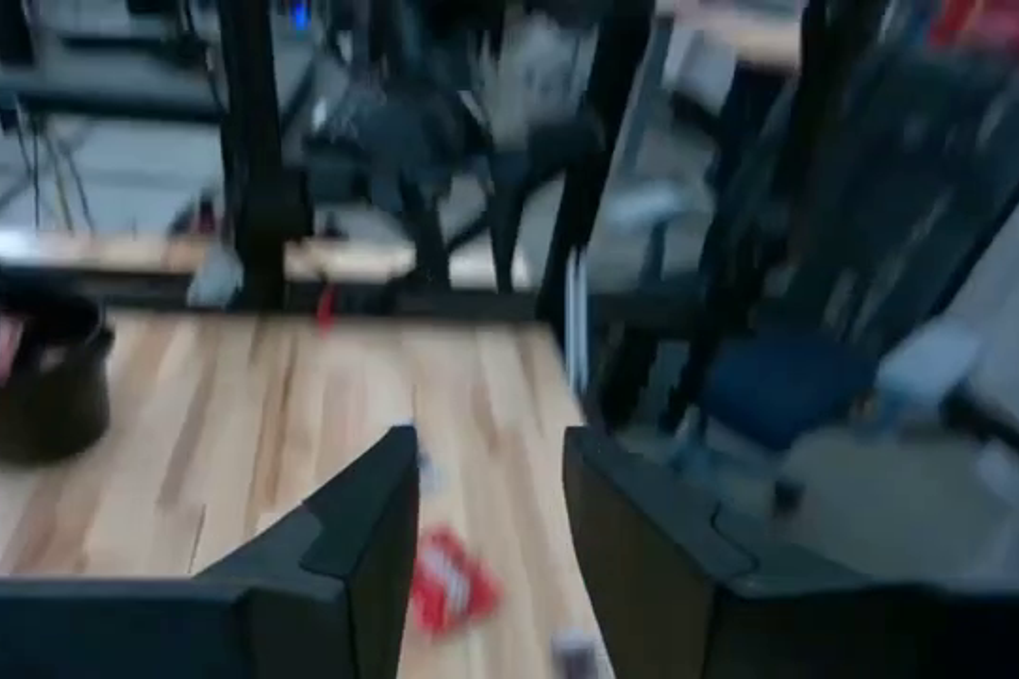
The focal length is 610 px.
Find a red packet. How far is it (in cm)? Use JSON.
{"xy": [455, 591], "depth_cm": 47.9}
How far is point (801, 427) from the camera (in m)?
1.146
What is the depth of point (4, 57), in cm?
93.0
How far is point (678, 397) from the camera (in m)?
0.855
